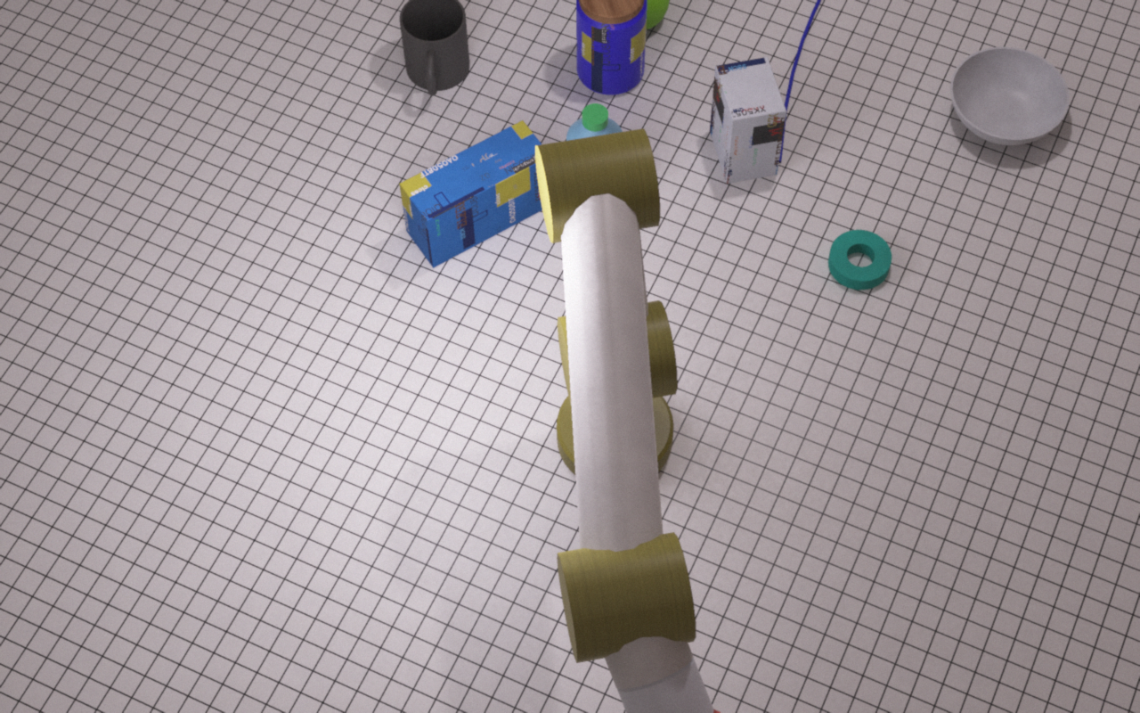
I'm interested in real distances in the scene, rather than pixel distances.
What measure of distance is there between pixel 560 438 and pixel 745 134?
16.69 inches

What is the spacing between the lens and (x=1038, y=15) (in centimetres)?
231.4

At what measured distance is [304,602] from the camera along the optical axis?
191.8 cm

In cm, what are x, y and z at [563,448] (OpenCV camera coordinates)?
(-0.7, 9.9, 197.2)

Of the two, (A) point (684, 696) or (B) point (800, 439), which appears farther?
(B) point (800, 439)

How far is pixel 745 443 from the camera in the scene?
2008 mm

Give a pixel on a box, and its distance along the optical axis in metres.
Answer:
(473, 194), 2.063 metres

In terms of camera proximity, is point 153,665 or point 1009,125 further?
point 1009,125

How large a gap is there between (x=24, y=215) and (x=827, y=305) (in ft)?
3.11

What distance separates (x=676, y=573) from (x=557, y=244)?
66.3cm

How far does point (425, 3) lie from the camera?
2.23 metres

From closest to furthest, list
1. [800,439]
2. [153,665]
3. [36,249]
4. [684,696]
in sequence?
1. [684,696]
2. [153,665]
3. [800,439]
4. [36,249]

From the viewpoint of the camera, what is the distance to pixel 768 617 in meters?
1.91

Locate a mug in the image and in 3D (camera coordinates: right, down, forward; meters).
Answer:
(437, 56), at (-0.159, -0.360, 2.206)

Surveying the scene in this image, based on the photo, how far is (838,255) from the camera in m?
2.11

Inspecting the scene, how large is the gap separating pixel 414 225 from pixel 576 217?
0.41 metres

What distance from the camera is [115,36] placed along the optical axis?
231.1cm

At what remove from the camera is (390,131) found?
2231 millimetres

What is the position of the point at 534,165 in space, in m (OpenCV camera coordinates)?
(-0.040, -0.217, 2.085)
